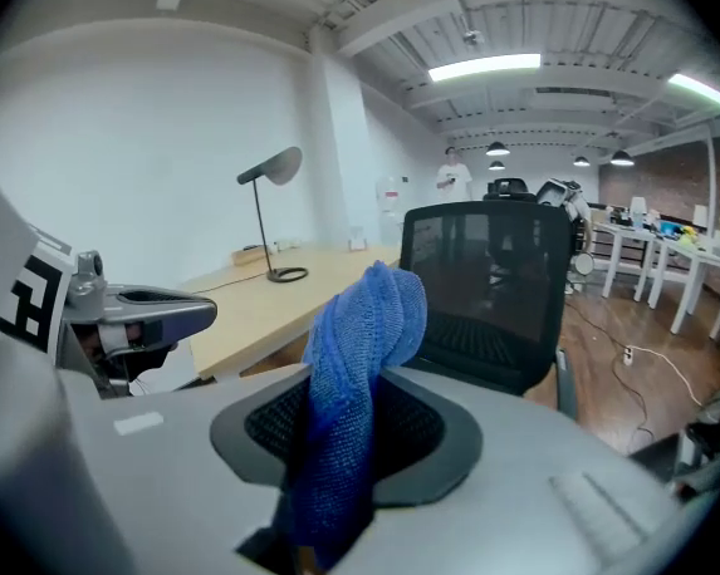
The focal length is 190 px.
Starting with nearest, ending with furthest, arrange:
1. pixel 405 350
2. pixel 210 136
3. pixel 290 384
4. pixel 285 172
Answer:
pixel 290 384 < pixel 405 350 < pixel 285 172 < pixel 210 136

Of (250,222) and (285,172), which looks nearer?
(285,172)

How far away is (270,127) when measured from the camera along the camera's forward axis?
109.4 centimetres

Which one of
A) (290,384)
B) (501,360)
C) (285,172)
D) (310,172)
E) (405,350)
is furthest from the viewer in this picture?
(310,172)

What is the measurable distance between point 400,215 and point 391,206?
154 millimetres

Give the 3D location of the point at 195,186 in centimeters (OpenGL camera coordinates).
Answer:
(-103.5, 61.7, -84.8)

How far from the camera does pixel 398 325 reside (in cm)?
10.2

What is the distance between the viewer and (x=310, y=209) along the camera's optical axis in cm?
157.7

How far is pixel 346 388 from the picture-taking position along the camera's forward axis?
0.080 m

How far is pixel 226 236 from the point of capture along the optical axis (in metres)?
1.087

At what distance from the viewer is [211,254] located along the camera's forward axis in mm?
1030

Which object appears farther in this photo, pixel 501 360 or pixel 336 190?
pixel 336 190

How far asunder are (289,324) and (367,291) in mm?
396

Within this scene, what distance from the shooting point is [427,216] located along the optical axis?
569 millimetres

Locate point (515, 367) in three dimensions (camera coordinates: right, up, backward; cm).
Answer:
(42.1, -22.4, -42.0)

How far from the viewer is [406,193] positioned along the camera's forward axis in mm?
2853

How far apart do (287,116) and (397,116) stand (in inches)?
86.03

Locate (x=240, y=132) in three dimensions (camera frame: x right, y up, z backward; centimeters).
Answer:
(-84.9, 109.3, -94.3)

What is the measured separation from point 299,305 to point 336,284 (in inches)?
6.27

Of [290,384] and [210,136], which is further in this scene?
[210,136]

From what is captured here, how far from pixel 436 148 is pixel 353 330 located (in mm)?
5117

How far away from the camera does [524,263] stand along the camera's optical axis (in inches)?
15.56

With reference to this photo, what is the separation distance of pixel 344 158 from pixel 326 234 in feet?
2.358
